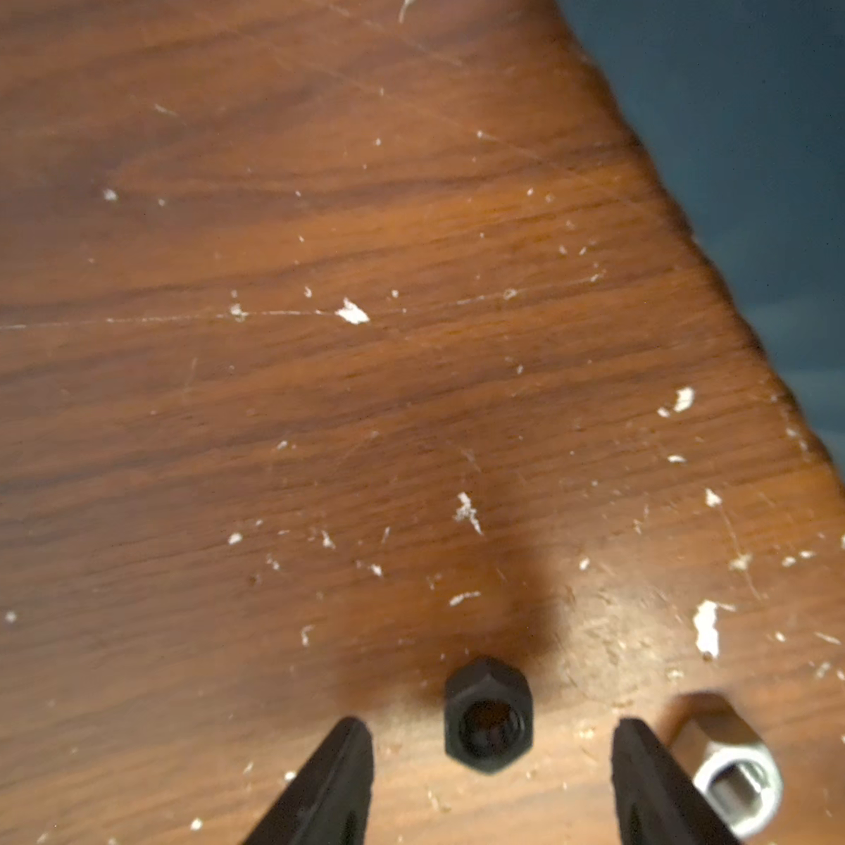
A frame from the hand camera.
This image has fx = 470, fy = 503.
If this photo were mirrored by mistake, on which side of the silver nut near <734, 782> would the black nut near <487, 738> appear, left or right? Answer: Right.
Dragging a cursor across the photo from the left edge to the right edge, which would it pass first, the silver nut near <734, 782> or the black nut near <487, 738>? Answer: The black nut.
